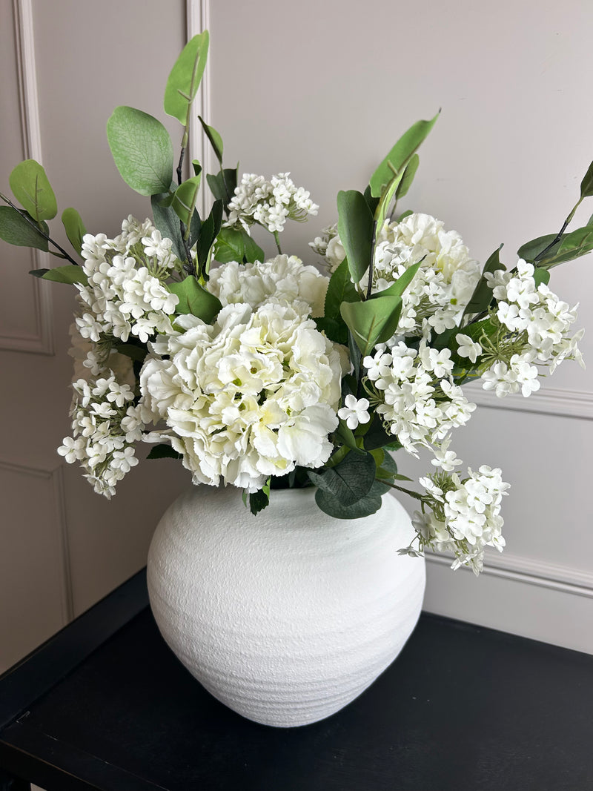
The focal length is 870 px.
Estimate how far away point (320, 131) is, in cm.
105.5
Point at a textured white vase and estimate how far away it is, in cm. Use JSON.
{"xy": [283, 600], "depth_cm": 78.2}
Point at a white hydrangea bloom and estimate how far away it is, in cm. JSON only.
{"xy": [244, 393], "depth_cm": 69.4}
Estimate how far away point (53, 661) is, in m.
0.973
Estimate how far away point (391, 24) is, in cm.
98.5
